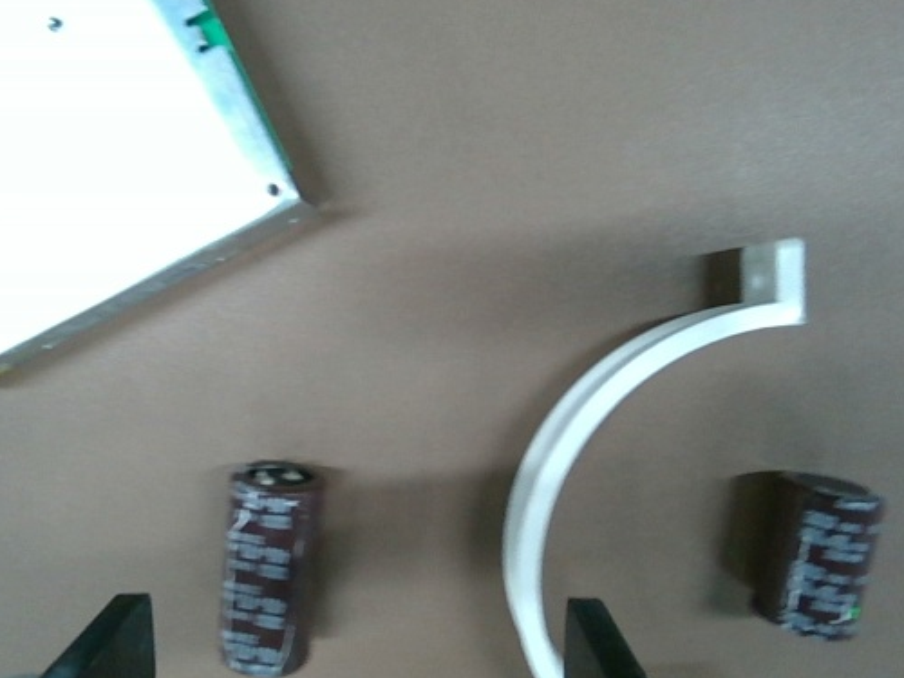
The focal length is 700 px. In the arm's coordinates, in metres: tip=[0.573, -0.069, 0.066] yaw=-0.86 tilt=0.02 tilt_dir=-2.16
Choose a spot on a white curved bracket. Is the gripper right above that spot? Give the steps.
White curved bracket: pixel (552, 452)
Spot straight below the gripper: (371, 530)
Error right in the image: about 0.055 m
Error up in the image: about 0.032 m
Image right, in the arm's axes = (cos(yaw), sin(yaw)) = (cos(-0.86), sin(-0.86)) = (0.652, -0.758)
Image up, in the arm's axes = (-sin(yaw), cos(yaw)) = (0.758, 0.652)
Move = error right * image right + error up * image up = 0.055 * (0.652, -0.758) + 0.032 * (0.758, 0.652) = (0.060, -0.021) m
Target = tip + move = (0.573, -0.069) + (0.060, -0.021) = (0.633, -0.090) m
Length of the move = sqrt(0.060^2 + (-0.021)^2) = 0.064 m
Lined up (within 0.02 m)? 0.064 >= 0.02, so no
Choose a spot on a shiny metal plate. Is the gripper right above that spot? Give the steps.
Shiny metal plate: pixel (38, 147)
Spot straight below the gripper: (371, 530)
Error right in the image: about -0.083 m
Error up in the image: about 0.120 m
Image right, in the arm's axes = (cos(yaw), sin(yaw)) = (cos(-0.86), sin(-0.86)) = (0.652, -0.758)
Image up, in the arm's axes = (-sin(yaw), cos(yaw)) = (0.758, 0.652)
Move = error right * image right + error up * image up = -0.083 * (0.652, -0.758) + 0.120 * (0.758, 0.652) = (0.037, 0.141) m
Target = tip + move = (0.573, -0.069) + (0.037, 0.141) = (0.610, 0.072) m
Length of the move = sqrt(0.037^2 + 0.141^2) = 0.146 m
Lined up (within 0.02 m)? 0.146 >= 0.02, so no
